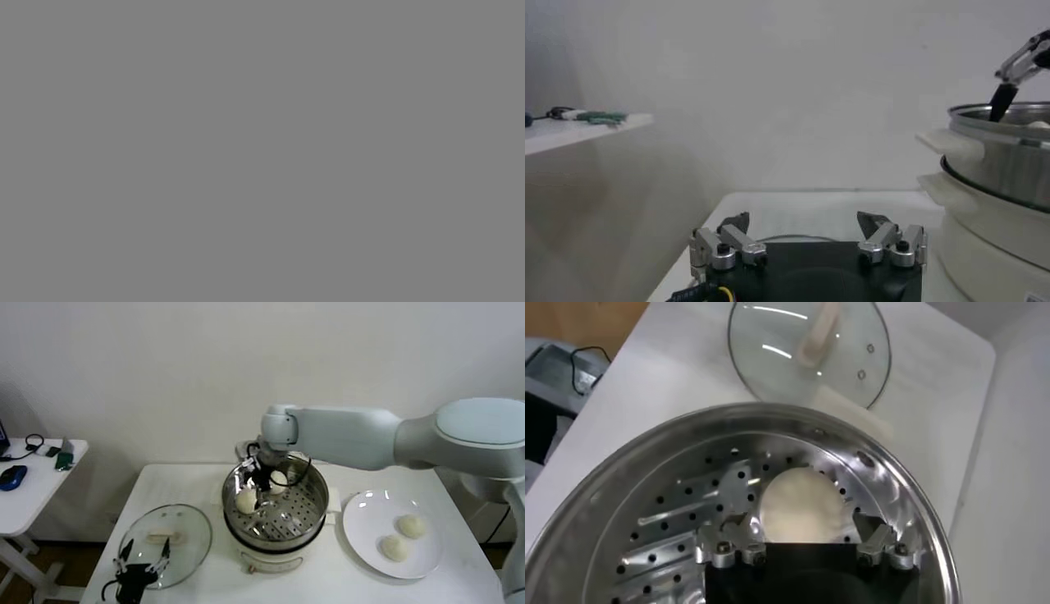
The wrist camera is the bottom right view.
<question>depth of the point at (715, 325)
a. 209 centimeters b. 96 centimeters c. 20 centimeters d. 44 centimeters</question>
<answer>d</answer>
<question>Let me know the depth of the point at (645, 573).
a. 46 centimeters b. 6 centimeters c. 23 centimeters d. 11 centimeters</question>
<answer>c</answer>
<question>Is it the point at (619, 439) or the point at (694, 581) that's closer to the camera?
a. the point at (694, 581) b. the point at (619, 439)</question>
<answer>a</answer>
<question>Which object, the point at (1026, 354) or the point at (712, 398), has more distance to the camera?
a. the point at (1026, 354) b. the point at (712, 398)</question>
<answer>a</answer>
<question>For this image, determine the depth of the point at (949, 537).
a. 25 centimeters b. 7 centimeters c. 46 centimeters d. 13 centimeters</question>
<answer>c</answer>
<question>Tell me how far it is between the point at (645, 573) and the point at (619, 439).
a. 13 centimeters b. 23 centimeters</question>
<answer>b</answer>
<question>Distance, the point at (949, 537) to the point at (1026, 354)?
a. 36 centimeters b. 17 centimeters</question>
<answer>a</answer>
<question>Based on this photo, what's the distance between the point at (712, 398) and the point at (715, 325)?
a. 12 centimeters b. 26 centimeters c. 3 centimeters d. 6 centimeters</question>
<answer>a</answer>
